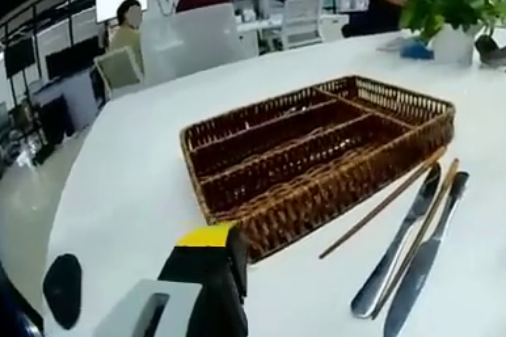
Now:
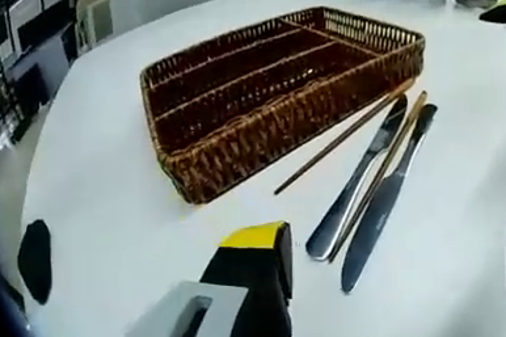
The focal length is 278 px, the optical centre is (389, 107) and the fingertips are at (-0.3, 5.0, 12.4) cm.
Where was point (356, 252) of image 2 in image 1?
[397, 310]
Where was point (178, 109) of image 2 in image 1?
[224, 175]
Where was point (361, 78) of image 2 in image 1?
[397, 149]
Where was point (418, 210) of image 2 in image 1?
[456, 269]
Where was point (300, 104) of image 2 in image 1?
[343, 176]
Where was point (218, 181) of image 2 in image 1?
[264, 245]
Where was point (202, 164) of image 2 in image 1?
[251, 230]
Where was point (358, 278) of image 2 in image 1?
[399, 333]
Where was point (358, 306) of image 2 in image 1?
out of view
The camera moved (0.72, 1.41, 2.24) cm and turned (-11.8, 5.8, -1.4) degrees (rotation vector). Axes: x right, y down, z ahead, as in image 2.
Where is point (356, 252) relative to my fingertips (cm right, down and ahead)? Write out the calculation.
Match in image 1: (397, 310)
Lens distortion: too large to triangulate
Depth ~ 17.1 cm
Right of the camera ~ -2.3 cm
Down from the camera ~ 9.9 cm
Offset = (right, down, depth) - fingertips = (-2.3, 9.9, 17.1) - (-0.3, 5.0, 12.4) = (-2.0, 4.9, 4.7) cm
Between the fingers? no
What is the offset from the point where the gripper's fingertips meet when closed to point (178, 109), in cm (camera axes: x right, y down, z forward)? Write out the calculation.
Match in image 1: (224, 175)
Lens distortion: too large to triangulate
Depth ~ 21.1 cm
Right of the camera ~ -20.3 cm
Down from the camera ~ 0.2 cm
Offset = (right, down, depth) - fingertips = (-20.3, 0.2, 21.1) - (-0.3, 5.0, 12.4) = (-20.0, -4.8, 8.7) cm
Between the fingers? no
